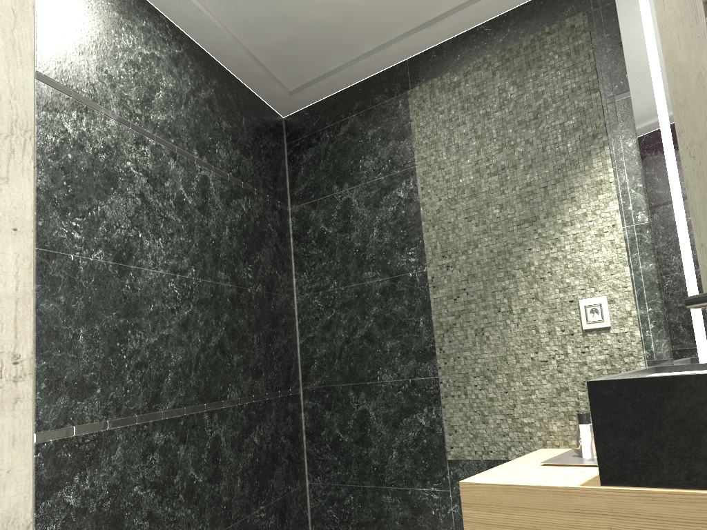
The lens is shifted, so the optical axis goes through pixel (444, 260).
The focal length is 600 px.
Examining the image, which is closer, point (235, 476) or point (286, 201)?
point (235, 476)

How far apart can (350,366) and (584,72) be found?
198 centimetres

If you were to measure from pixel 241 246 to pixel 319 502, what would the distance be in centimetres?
155

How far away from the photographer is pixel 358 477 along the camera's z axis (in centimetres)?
331

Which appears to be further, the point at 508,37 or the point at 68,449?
the point at 508,37

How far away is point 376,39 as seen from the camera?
3135 millimetres

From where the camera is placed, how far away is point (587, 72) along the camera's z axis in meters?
2.67

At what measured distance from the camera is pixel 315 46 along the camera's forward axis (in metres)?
3.14

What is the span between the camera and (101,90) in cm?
221

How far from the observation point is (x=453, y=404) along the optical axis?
2.97 metres

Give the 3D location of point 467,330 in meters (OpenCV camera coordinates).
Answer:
(0.11, 0.34, 2.95)

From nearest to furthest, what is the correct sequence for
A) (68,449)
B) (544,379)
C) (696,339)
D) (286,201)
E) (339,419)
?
(68,449) < (696,339) < (544,379) < (339,419) < (286,201)

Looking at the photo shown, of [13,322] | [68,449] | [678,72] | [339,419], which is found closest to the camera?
[13,322]

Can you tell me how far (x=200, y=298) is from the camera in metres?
2.69

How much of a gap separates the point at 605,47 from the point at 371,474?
2433mm

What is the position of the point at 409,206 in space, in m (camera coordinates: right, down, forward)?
(-0.19, -0.29, 3.23)

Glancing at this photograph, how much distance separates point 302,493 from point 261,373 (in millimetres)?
815

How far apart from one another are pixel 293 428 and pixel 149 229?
1551mm

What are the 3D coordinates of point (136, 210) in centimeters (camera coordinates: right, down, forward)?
(-119, -19, 233)

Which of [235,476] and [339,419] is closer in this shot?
[235,476]

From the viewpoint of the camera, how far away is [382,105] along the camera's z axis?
339 cm

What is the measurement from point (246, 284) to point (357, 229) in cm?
69

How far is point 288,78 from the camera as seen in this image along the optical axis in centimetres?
345
